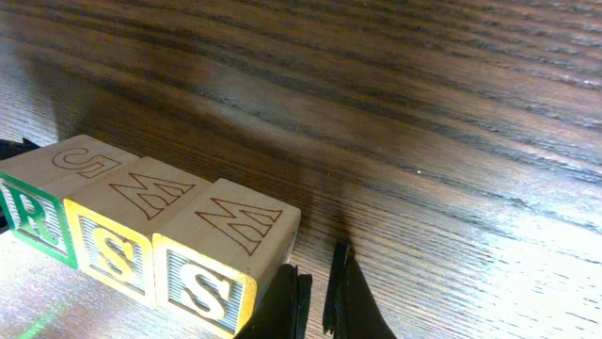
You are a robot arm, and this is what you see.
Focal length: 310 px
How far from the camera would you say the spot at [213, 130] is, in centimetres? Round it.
Around 9 centimetres.

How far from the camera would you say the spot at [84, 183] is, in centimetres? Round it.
Around 9 centimetres.

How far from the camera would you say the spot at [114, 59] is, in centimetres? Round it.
Around 10 centimetres.

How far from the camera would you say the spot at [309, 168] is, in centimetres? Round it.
Around 9 centimetres.

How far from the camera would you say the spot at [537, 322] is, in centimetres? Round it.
Around 8 centimetres.

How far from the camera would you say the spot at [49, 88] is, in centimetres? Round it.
Around 11 centimetres.

